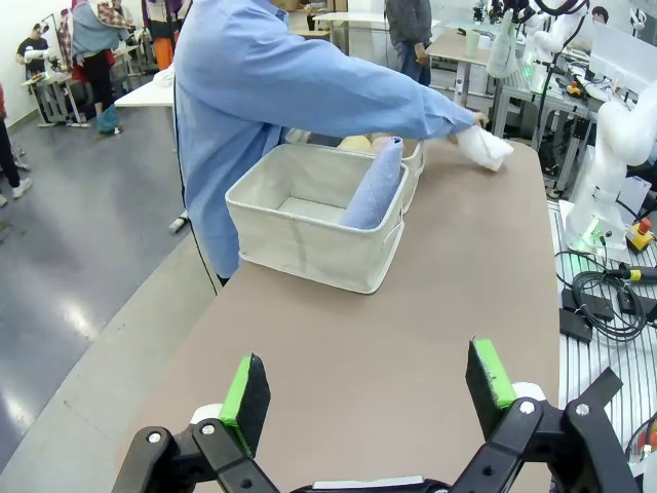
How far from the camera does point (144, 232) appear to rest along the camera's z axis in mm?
2189

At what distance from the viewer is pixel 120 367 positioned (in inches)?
57.95

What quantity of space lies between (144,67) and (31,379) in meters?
4.453

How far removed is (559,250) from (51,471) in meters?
2.052

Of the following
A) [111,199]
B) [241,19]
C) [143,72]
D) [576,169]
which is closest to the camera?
[241,19]

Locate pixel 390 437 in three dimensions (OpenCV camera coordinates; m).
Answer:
(0.085, 0.249, 0.451)

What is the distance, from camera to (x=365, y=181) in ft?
2.066

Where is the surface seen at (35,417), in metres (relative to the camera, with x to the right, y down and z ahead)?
(-1.383, 0.789, 1.239)

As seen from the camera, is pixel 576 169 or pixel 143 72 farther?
pixel 143 72

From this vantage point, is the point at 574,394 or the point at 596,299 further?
the point at 596,299

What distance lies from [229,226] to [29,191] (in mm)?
3354

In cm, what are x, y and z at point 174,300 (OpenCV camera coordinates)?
(-77.4, 25.0, 176.5)

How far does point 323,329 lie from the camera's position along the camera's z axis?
582 millimetres

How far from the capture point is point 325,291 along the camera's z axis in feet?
2.097

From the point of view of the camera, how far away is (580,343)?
682 mm

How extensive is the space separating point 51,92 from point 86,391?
173.97 inches

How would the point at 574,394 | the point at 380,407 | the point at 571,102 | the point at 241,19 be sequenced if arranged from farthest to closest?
the point at 571,102
the point at 574,394
the point at 241,19
the point at 380,407

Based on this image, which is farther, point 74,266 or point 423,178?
point 74,266

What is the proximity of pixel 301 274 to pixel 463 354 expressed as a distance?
0.311 meters

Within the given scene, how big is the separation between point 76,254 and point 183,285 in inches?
37.26

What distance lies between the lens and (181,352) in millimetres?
550

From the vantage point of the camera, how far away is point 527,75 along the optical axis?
2330 millimetres

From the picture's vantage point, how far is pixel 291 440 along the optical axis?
45.2cm
